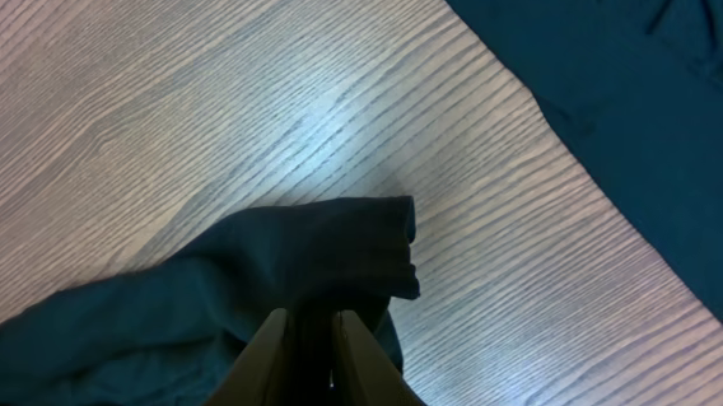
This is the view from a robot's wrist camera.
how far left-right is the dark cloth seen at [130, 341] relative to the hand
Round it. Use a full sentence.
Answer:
The lateral shift required before the jaws line up with the dark cloth seen at [130, 341] is 6 in to the left.
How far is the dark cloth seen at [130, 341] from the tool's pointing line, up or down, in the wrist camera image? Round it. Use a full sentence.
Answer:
In the eye-in-hand camera, the up/down gap between the gripper's aim and the dark cloth seen at [130, 341] is 8 in down.
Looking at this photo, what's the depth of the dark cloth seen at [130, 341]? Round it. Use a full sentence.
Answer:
Seen from the camera, the dark cloth seen at [130, 341] lies at a depth of 14 in.
